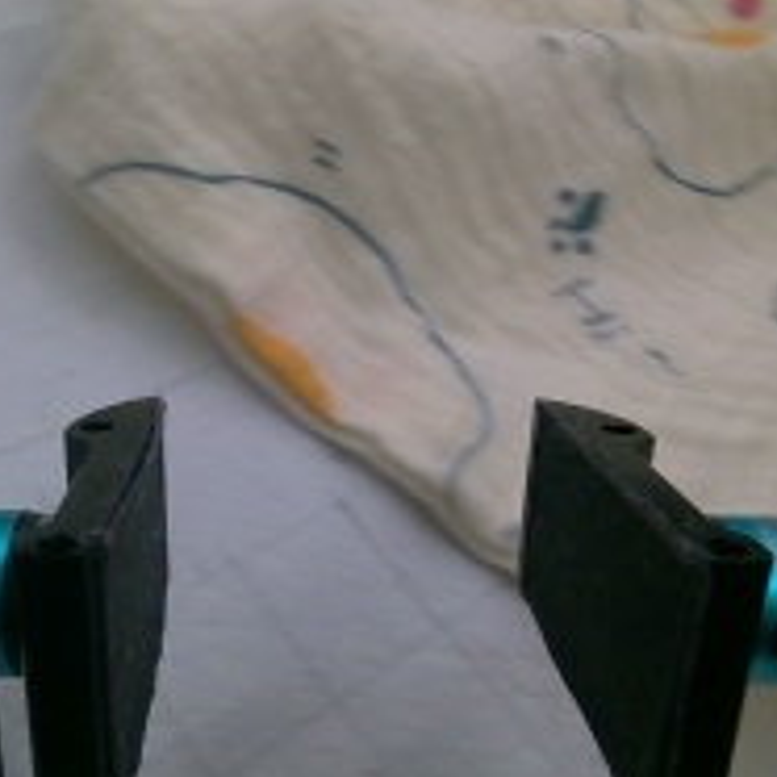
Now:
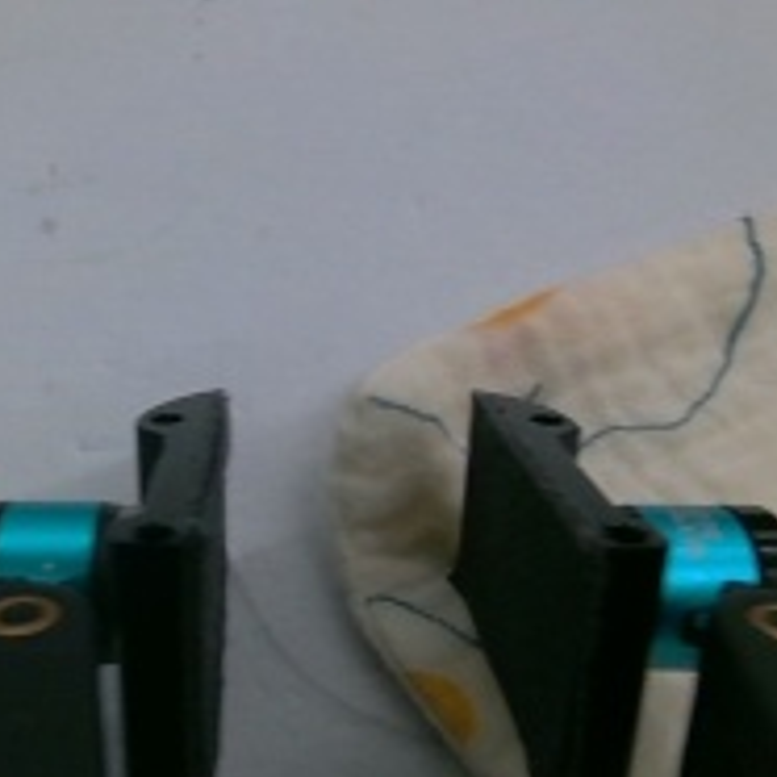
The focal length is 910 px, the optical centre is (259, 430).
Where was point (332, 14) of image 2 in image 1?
out of view
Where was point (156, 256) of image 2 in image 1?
out of view
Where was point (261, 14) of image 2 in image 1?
out of view
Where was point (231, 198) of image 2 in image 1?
out of view
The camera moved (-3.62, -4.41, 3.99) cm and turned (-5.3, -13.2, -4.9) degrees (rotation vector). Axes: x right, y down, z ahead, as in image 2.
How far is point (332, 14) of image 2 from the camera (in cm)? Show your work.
In image 1: out of view, so can't triangulate
Depth: about 16.9 cm
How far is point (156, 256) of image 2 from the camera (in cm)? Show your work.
In image 1: out of view, so can't triangulate
Depth: about 13.8 cm
